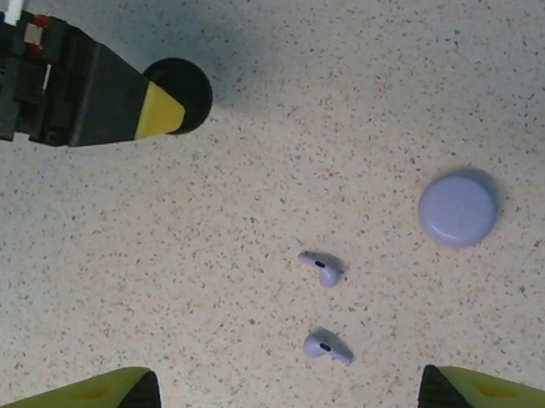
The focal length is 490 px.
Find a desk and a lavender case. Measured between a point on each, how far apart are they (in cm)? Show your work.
Desk: at (506, 29), depth: about 35.5 cm
Lavender case: at (458, 208), depth: about 31.5 cm
Gap across the image: about 14.1 cm
Depth gap = 35.5 - 31.5 = 4.0 cm
Distance = sqrt(gap across the image^2 + depth gap^2) = sqrt(14.1^2 + 4.0^2) = 14.7 cm
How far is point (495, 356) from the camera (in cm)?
30.8
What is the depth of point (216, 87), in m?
0.402
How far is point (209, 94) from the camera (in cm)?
32.3
